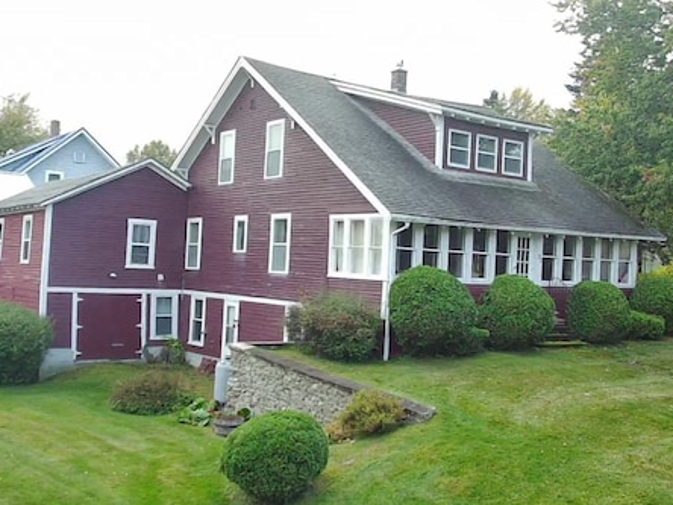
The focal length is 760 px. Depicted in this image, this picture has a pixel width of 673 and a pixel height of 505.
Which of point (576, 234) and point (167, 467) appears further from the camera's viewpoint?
point (576, 234)

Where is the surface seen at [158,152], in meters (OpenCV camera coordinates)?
(-16.51, -9.27, 69.88)

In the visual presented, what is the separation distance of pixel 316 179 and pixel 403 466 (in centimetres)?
1083

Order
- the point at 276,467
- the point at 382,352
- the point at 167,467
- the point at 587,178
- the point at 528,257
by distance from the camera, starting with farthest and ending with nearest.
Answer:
the point at 587,178 > the point at 528,257 > the point at 382,352 > the point at 167,467 > the point at 276,467

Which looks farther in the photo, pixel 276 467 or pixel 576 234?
pixel 576 234

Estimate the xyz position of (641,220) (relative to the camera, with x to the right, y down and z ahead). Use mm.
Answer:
(10623, -1106, 26888)

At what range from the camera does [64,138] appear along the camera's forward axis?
40.9 m

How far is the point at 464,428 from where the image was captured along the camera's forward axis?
39.7ft

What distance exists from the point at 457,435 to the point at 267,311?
10789 mm

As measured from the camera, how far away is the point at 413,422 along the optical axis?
12736 mm

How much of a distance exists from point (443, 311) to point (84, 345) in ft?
39.8

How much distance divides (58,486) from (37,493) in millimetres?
452

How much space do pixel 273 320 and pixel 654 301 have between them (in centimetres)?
1171

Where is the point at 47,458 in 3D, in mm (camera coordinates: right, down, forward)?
(-5098, 3640, 13197)

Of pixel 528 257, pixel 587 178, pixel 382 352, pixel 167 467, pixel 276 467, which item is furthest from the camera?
pixel 587 178

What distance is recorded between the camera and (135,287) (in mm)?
24602

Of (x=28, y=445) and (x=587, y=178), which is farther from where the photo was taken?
(x=587, y=178)

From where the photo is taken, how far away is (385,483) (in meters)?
10.5

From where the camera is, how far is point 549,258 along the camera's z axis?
22.1 metres

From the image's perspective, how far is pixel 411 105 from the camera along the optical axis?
2201cm

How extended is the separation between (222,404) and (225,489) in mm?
6649

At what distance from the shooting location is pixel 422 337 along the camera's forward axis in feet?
55.9

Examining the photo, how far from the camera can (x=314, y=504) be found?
404 inches
